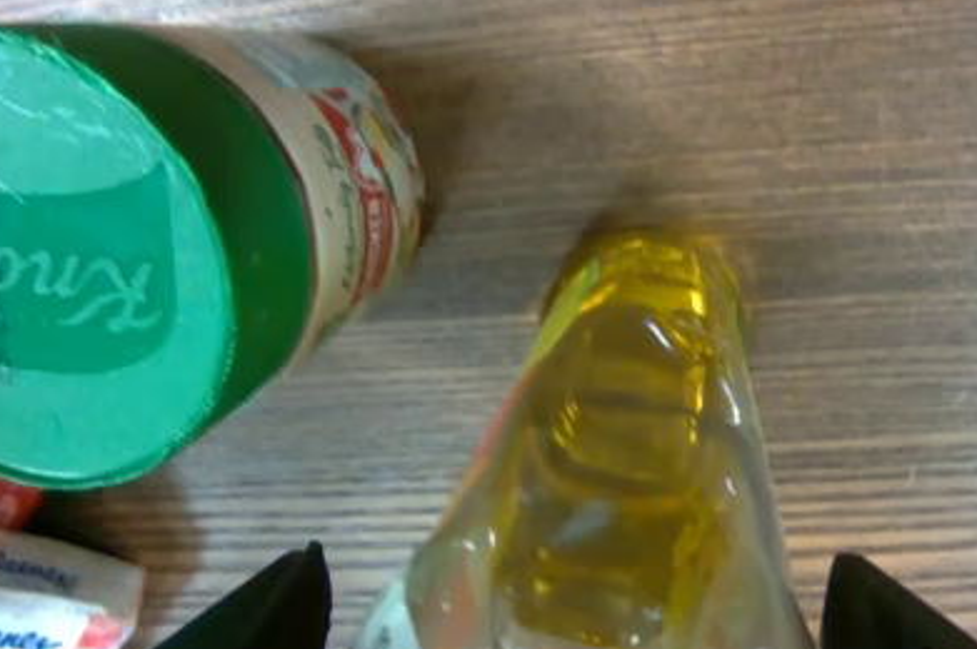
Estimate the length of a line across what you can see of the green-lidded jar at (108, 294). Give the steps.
Real size ≈ 6.4 cm
Edge pixels: (108, 28), (108, 483)
Size in the image = 483 - 28 = 455 px
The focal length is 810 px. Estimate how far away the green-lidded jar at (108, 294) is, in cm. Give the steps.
Depth = focal length × real size / size in the image = 810 × 6.4 / 455 = 11.4 cm
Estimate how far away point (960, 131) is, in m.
0.166
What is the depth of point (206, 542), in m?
0.224
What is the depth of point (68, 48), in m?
0.103
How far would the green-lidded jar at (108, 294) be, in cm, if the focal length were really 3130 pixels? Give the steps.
Depth = focal length × real size / size in the image = 3130 × 6.4 / 455 = 44.0 cm
